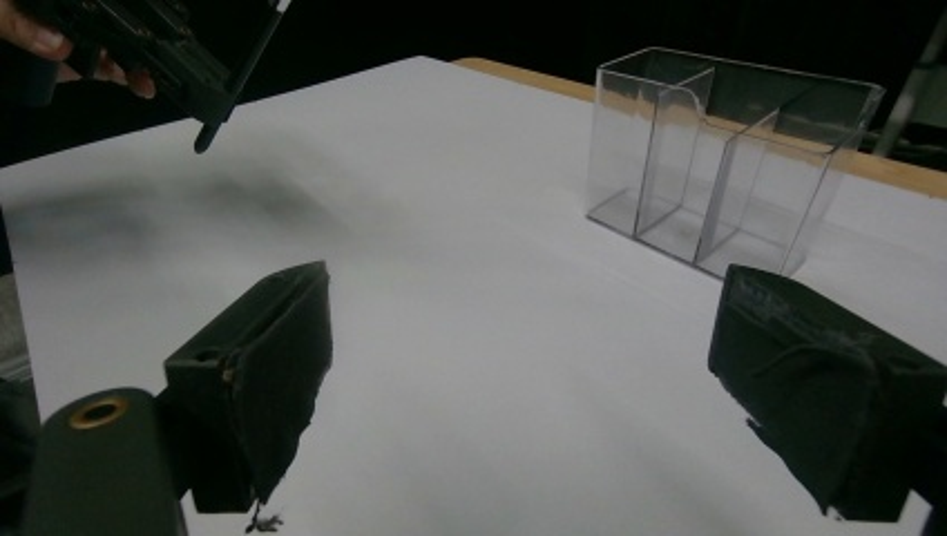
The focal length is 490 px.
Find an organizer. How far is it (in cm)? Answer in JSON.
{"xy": [729, 137], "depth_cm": 24.3}
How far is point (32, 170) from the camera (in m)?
0.457
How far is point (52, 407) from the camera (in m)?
0.234
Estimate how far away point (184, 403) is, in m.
0.062
